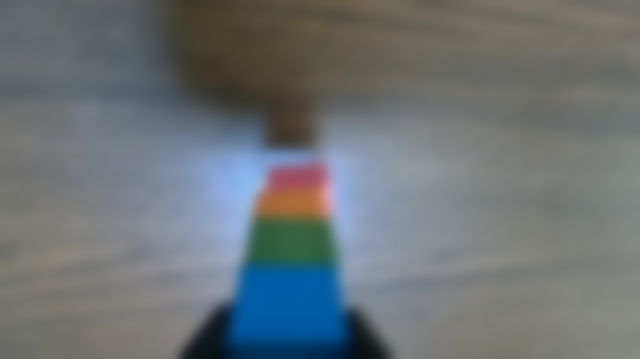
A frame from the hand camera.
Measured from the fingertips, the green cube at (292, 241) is 2 cm away.
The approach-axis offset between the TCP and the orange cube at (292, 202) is 4 cm.
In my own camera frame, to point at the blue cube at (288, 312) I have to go up.
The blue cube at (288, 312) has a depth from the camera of 8 cm.
